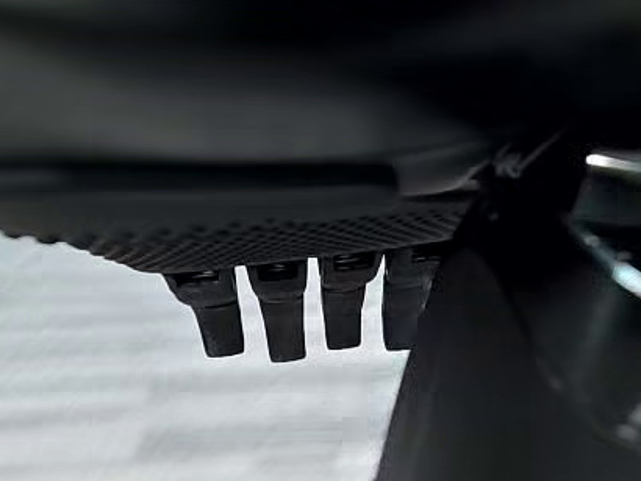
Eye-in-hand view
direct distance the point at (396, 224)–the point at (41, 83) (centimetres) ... 5.6
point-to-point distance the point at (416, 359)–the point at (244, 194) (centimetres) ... 3.8
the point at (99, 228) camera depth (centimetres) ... 7.3
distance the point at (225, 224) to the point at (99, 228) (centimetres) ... 1.9
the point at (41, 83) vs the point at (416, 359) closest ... point at (41, 83)
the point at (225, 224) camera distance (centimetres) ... 7.8
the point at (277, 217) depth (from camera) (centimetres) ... 7.8
